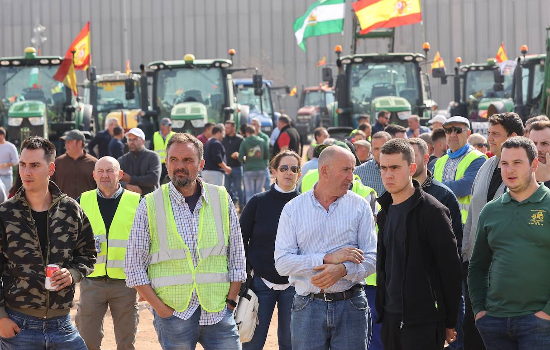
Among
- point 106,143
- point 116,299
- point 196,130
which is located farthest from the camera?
point 196,130

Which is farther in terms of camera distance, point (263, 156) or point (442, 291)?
point (263, 156)

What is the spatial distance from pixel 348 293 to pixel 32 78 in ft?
88.0

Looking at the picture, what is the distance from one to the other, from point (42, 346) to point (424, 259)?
214 centimetres

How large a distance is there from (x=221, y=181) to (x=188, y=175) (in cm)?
1800

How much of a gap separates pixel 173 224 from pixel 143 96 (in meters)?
24.2

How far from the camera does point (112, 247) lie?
37.6 ft

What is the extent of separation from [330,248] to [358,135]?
13.0 meters

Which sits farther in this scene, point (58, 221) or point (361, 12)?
point (361, 12)

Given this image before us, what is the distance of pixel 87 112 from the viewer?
130 feet

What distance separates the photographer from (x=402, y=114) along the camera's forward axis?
31.7m

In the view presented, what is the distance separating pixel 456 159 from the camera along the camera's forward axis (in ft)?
44.7

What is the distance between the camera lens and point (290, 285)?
1079cm

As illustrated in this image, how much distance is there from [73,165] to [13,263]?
7762 mm

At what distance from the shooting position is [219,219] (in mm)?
8876

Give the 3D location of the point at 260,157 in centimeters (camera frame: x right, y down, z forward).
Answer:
(-27, -31, 2802)

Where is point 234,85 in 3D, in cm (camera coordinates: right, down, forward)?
(-104, -230, 4058)

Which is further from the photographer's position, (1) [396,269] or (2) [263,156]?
(2) [263,156]

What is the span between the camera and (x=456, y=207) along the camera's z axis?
10.6m

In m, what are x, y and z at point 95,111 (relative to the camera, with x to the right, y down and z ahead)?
(-4.68, -1.65, 41.16)

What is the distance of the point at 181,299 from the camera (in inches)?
334

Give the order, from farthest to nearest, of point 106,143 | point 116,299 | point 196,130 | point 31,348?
point 196,130 > point 106,143 > point 116,299 > point 31,348

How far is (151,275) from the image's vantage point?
863cm
